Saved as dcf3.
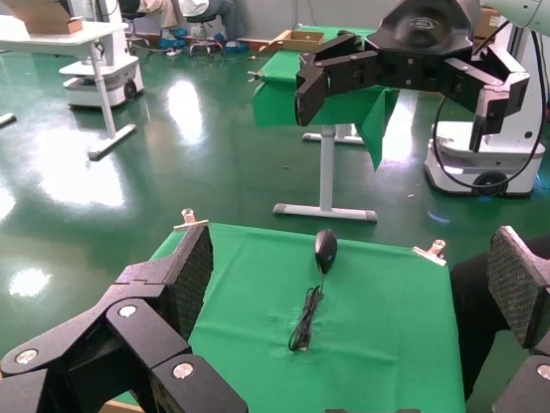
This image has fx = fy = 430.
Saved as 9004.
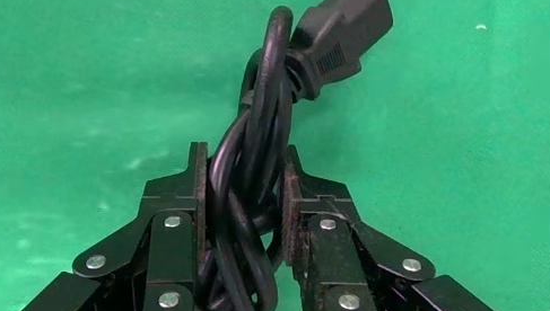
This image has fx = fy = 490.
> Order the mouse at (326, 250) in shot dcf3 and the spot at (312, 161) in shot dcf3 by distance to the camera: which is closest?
Between the spot at (312, 161) in shot dcf3 and the mouse at (326, 250) in shot dcf3, the nearer to the camera turns out to be the mouse at (326, 250) in shot dcf3.
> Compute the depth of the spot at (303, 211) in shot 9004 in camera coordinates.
The z-distance from the camera to the spot at (303, 211) in shot 9004 is 0.4 ft.
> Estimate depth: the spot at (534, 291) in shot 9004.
The spot at (534, 291) in shot 9004 sits 0.7 ft from the camera.
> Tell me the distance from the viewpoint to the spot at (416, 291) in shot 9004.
In camera coordinates, the spot at (416, 291) in shot 9004 has a depth of 0.3 ft.
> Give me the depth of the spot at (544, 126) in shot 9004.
The distance between the lens and the spot at (544, 126) in shot 9004 is 0.7 ft.
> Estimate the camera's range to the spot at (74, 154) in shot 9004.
The estimated depth of the spot at (74, 154) in shot 9004 from the camera is 0.6 ft.
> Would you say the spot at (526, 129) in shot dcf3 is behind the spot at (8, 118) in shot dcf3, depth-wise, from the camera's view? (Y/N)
N.
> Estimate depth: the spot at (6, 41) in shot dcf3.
The image puts the spot at (6, 41) in shot dcf3 at a depth of 8.3 ft.
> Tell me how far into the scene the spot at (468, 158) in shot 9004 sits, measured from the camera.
Along the camera's viewing axis, the spot at (468, 158) in shot 9004 is 0.7 ft out.
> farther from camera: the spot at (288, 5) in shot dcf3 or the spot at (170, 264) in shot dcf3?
Between the spot at (288, 5) in shot dcf3 and the spot at (170, 264) in shot dcf3, the one lying at greater depth is the spot at (288, 5) in shot dcf3.
